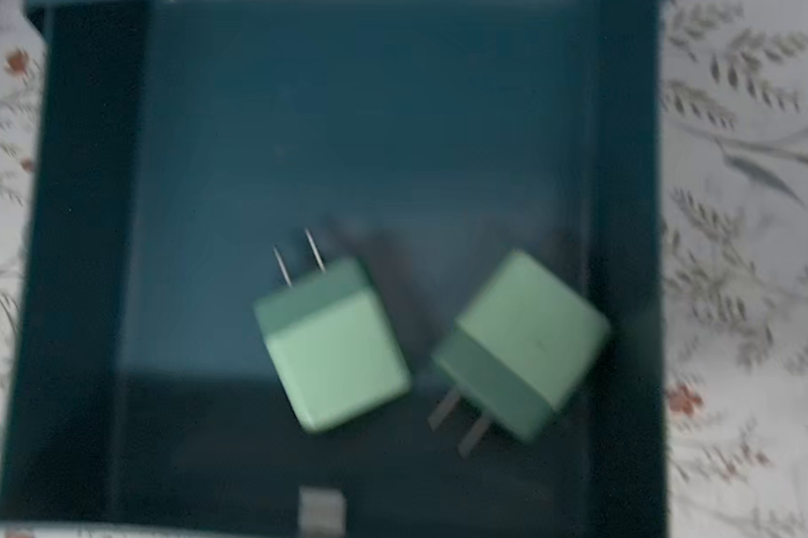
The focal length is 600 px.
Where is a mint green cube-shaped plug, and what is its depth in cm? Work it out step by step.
Pixel: (333, 348)
Opposite edges: (302, 278), (362, 413)
Size in pixels = sqrt((362 - 302)^2 + (413 - 278)^2) = 148 px
True size ≈ 4.6 cm
Depth = focal length * true size / size in pixels = 600 * 4.6 / 148 = 18.6 cm
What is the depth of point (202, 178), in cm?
23.1
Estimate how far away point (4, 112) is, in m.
0.350
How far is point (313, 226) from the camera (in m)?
0.225
